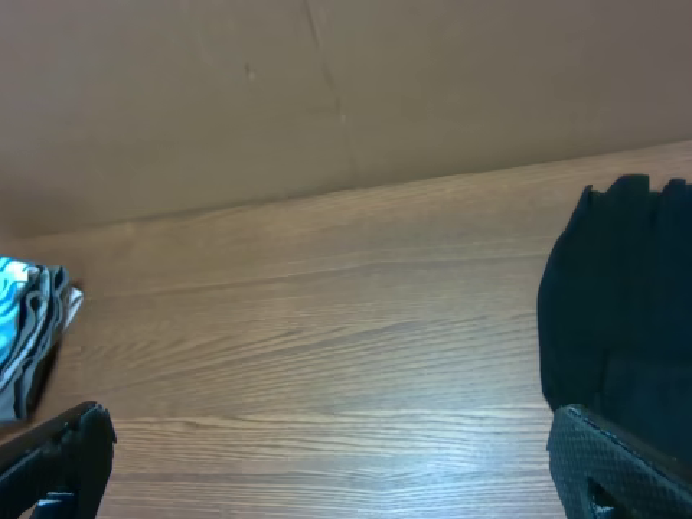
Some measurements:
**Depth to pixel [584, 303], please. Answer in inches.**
23.8

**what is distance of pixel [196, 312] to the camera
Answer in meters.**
0.736

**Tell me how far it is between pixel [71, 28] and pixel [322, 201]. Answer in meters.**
0.428

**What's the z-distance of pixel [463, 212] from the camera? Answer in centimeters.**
72.7

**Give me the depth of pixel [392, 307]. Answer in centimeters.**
66.6

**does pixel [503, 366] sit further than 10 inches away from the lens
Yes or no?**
yes

